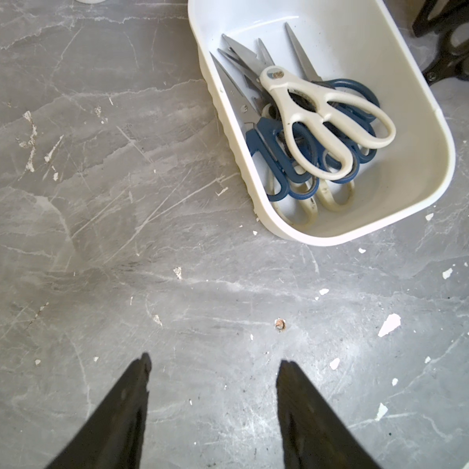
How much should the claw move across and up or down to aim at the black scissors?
0.268 meters right, then 0.111 meters up
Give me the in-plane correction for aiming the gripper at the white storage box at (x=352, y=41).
0.145 meters right, then 0.126 meters up
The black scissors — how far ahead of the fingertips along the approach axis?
approximately 0.270 meters
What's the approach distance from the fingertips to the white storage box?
approximately 0.254 meters
